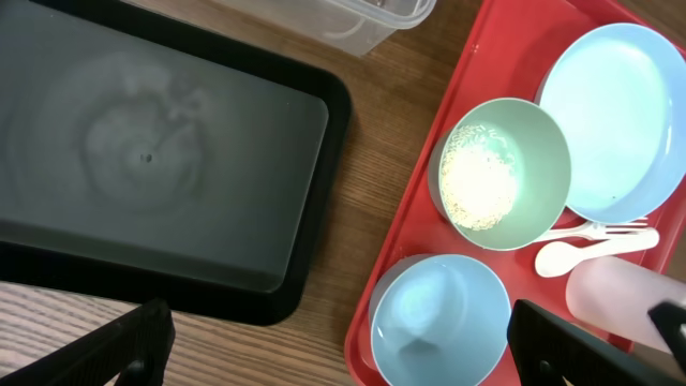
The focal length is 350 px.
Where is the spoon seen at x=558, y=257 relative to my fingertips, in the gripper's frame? right 20.9 centimetres; down 13.1 centimetres; forward 20.3 centimetres
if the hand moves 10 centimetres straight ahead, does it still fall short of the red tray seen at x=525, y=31 yes
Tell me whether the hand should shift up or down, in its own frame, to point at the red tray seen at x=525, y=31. up
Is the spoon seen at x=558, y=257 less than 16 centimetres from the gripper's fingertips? no
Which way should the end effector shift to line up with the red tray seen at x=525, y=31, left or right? right
